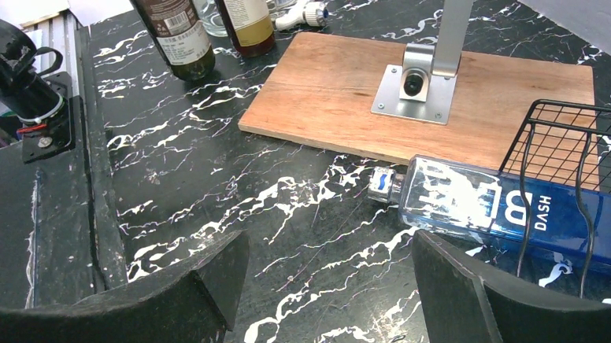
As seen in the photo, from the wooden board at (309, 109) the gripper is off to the right.
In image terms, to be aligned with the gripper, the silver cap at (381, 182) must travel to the left.
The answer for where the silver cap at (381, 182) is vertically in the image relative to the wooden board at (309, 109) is down.
